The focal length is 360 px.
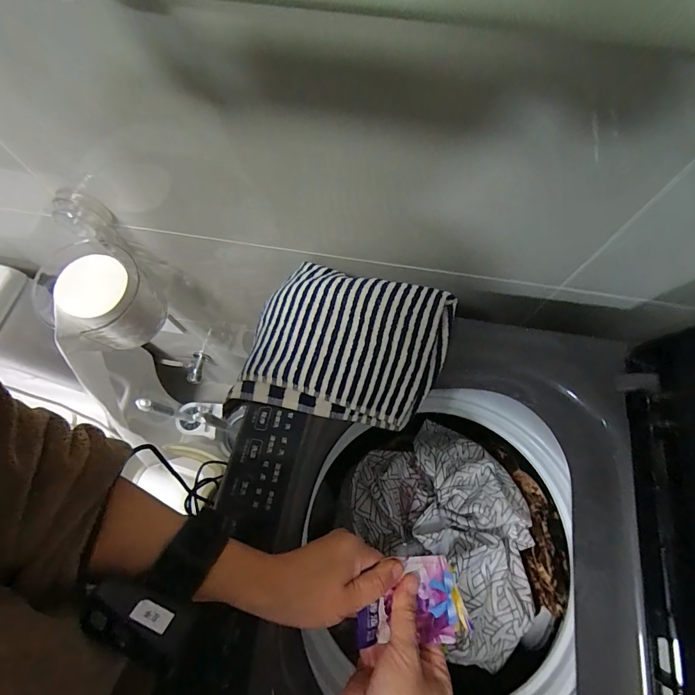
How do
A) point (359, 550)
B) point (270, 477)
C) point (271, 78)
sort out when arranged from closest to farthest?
point (271, 78), point (359, 550), point (270, 477)

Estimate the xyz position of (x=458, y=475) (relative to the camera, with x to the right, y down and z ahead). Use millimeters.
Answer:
(155, 178, 507)

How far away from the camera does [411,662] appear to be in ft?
0.858

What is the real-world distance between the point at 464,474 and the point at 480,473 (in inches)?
0.99

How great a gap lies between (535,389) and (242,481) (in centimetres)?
32.5

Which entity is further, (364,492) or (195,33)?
(364,492)

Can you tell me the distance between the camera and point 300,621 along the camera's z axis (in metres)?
0.275

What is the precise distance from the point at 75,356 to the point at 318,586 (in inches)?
16.76

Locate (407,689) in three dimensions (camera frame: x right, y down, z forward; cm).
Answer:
(4.1, 23.4, 25.0)

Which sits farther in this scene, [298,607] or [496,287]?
[496,287]

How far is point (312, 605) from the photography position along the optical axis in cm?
27.1

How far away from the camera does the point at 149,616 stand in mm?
233

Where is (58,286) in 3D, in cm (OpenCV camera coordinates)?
(-35.1, -7.4, 44.3)

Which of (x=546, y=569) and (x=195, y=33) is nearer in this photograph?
(x=195, y=33)

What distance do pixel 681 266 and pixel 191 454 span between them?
103.8cm

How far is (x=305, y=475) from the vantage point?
1.199ft

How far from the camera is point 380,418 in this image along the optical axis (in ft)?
1.242

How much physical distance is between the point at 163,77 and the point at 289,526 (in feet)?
1.277

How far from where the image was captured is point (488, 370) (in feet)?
1.348

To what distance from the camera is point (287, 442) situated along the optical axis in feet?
1.174

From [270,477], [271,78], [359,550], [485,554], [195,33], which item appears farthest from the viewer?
[485,554]

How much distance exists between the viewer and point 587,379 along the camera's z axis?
1.233ft

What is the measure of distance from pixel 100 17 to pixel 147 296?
342 mm
